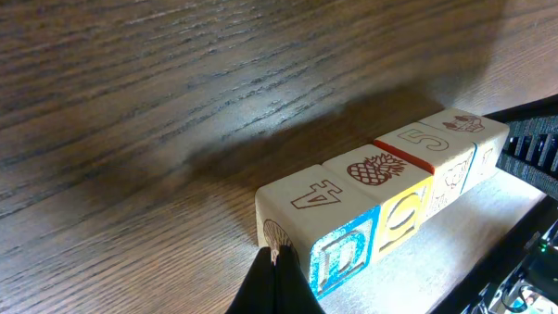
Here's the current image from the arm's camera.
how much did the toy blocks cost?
can't tell from the photo.

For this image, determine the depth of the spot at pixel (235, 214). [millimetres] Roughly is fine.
104

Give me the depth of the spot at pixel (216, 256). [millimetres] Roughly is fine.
107

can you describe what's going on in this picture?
a row of pale toy blocks with printed numbers and pictures sits on a dark wood-grain surface. the black tips of a gripper poke in at the bottom, close to the nearest block. there's also a black ribbed object at the right edge and some shiny, cluttered stuff in the lower right corner.

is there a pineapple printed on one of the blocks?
yes, one of the blocks has a pineapple on its top.

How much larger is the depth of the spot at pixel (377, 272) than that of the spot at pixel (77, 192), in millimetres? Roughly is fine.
132

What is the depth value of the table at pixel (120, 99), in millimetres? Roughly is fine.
68

